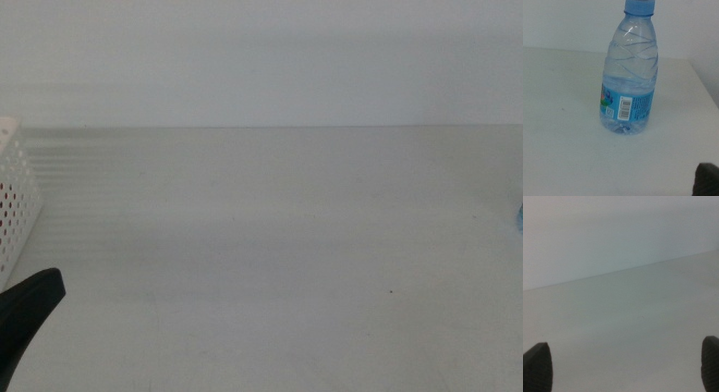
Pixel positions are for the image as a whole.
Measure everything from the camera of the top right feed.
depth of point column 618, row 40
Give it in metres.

Depth: 0.37 metres.

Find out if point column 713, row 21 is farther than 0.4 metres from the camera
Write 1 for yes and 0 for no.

1

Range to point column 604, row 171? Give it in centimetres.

Somewhere near 36 centimetres.

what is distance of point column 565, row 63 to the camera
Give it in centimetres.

The camera is 58 centimetres from point column 565, row 63.

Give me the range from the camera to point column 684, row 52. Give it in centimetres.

It's roughly 66 centimetres from the lens.

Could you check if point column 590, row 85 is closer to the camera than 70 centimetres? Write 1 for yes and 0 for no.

1

